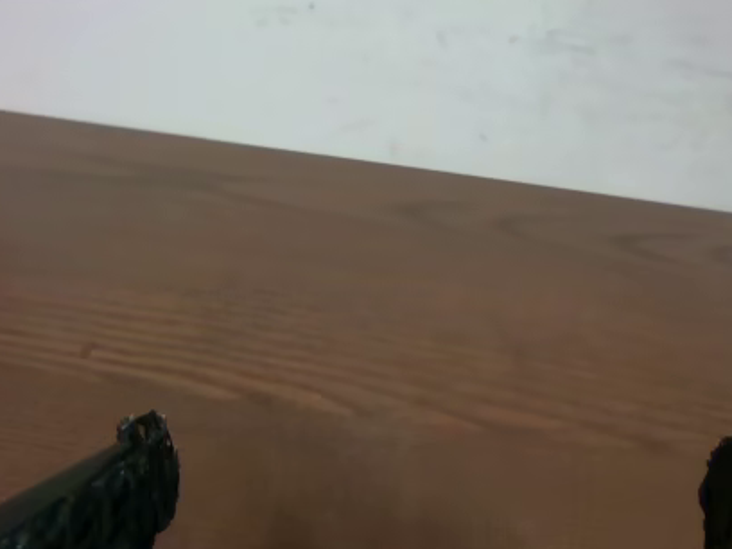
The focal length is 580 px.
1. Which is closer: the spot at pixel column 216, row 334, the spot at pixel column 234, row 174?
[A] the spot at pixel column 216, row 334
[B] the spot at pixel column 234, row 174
[A] the spot at pixel column 216, row 334
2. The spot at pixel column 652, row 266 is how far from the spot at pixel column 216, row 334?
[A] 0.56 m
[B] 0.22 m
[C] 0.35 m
[C] 0.35 m
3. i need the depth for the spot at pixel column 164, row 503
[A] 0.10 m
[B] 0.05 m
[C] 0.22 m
[A] 0.10 m
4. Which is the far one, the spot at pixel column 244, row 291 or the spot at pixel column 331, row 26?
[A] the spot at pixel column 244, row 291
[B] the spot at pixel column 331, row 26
[B] the spot at pixel column 331, row 26
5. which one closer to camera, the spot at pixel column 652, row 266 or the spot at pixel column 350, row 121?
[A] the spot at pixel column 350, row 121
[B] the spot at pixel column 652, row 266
[B] the spot at pixel column 652, row 266
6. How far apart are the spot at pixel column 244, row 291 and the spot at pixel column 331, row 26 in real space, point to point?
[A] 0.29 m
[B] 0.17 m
[A] 0.29 m
